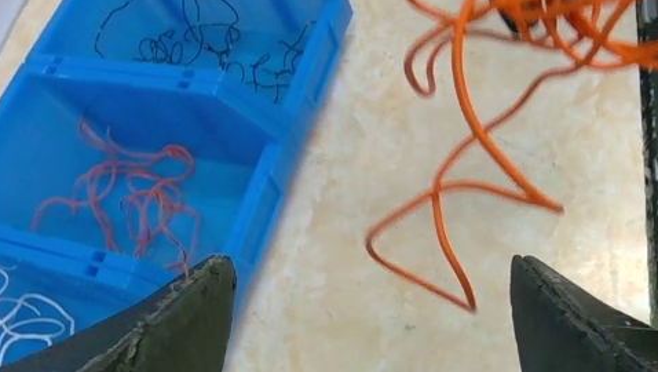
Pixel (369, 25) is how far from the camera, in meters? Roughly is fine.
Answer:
0.59 m
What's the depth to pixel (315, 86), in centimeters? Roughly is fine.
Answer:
53 cm
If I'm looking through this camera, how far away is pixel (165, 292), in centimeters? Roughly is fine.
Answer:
12 cm
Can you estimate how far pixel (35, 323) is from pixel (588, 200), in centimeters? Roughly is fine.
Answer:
47 cm
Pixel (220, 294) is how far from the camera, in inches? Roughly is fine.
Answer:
5 in
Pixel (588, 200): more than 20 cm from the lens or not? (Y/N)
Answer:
Y
